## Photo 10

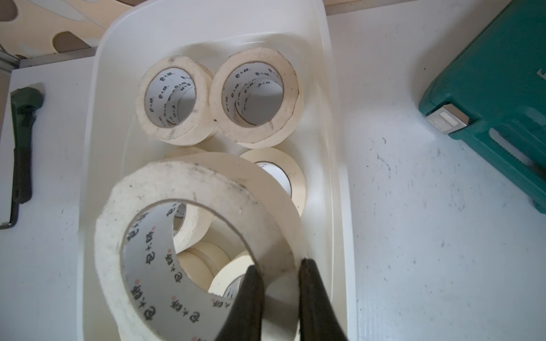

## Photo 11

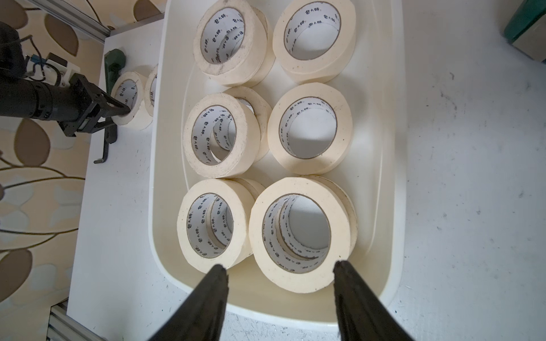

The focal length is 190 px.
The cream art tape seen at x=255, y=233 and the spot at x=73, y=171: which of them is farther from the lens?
The spot at x=73, y=171.
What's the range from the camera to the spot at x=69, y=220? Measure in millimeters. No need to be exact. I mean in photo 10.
Approx. 355 mm.
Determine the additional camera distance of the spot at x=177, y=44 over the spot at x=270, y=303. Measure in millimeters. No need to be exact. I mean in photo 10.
Approx. 236 mm.
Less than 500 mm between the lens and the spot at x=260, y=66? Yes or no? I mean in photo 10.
Yes.
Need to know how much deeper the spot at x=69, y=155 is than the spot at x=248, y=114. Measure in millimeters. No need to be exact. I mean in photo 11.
Approx. 277 mm.
